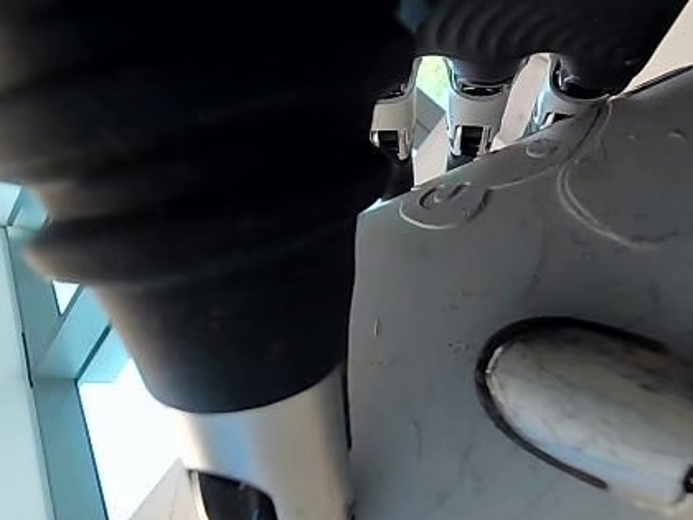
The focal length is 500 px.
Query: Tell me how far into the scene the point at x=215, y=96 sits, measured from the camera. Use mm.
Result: 50 millimetres, roughly.
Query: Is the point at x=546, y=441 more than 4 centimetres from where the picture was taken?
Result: yes
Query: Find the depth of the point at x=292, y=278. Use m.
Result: 0.060 metres from the camera.
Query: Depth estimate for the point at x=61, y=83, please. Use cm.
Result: Somewhere near 4.9 centimetres.
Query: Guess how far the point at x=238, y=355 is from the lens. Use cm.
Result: The camera is 6.2 centimetres from the point at x=238, y=355.
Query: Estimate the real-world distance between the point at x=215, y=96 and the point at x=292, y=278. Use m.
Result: Estimated: 0.022 metres.
